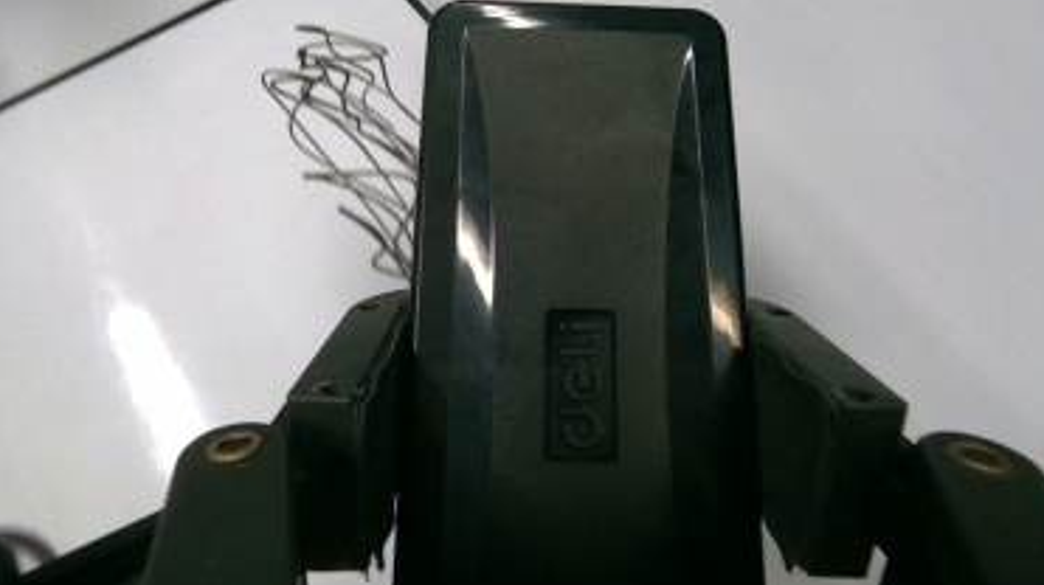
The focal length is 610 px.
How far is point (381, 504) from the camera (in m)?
0.07
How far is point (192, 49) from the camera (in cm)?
20.1
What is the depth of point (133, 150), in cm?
18.7
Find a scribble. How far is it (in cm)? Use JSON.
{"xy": [355, 133], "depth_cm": 18.4}
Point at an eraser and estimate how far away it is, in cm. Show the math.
Position in the image: (578, 302)
Opposite edges: (415, 315), (744, 315)
Span in the image = 744 - 415 = 329 px
True span: about 4.2 cm
Distance = focal length * true span / span in the image = 610 * 4.2 / 329 = 7.8 cm
